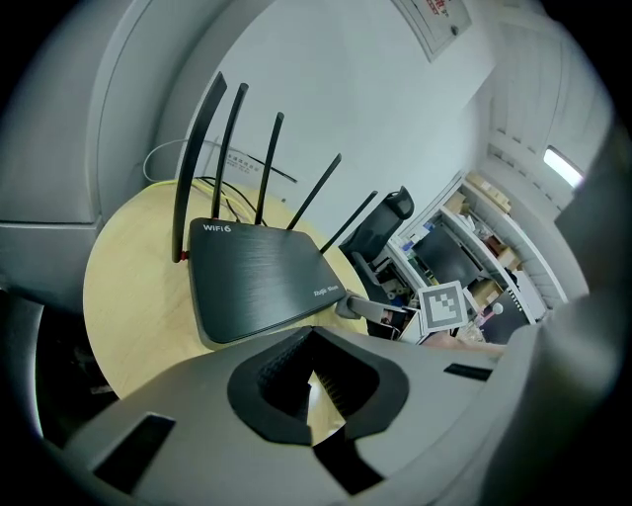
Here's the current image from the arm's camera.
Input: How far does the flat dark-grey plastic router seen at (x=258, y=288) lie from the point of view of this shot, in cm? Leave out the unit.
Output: 18
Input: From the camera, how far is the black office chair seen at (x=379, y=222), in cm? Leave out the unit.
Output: 110
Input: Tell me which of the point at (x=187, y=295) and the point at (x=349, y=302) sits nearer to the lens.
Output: point at (x=187, y=295)
